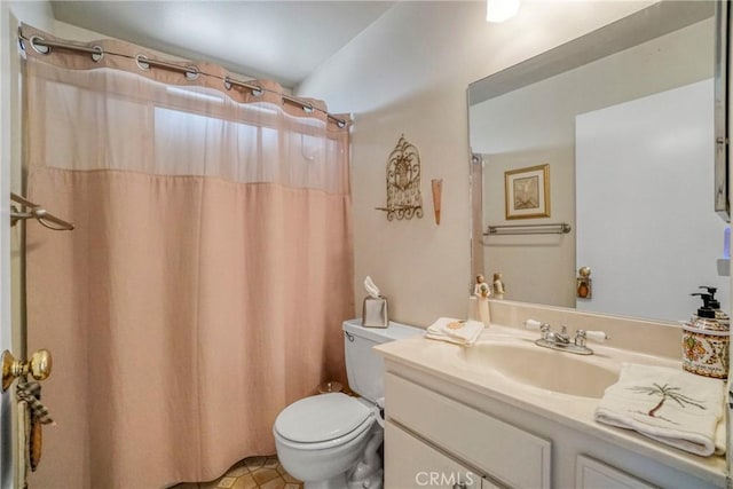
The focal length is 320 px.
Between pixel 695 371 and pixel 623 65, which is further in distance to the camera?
pixel 623 65

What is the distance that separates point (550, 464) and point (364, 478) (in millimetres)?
989

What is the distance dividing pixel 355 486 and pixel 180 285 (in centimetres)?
123

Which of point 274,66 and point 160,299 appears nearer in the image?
point 160,299

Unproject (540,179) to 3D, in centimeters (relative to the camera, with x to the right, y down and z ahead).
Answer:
(67, -25, 123)

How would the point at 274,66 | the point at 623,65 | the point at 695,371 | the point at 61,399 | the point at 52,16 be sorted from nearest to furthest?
the point at 695,371 < the point at 623,65 < the point at 61,399 < the point at 52,16 < the point at 274,66

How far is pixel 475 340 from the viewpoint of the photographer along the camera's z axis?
116 centimetres

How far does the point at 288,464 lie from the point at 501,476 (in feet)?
2.86

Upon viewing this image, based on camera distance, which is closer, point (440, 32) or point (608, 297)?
point (608, 297)

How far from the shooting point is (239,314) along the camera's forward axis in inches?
65.1

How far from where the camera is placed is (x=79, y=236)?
1357 mm

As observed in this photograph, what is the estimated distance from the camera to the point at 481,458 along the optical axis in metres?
0.82

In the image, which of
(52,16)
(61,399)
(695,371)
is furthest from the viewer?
(52,16)

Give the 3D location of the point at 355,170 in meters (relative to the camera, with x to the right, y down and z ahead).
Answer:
(-0.07, -0.48, 2.04)

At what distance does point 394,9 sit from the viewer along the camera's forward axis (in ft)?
5.58

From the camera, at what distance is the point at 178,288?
1548 millimetres

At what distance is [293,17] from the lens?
68.4 inches

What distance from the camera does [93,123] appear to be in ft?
4.42

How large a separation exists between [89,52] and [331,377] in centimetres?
201

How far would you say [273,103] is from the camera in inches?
68.8

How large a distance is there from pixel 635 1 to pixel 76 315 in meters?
2.32

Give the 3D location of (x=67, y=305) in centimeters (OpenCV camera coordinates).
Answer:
(-123, 25, 131)

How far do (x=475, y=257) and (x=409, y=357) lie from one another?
588mm
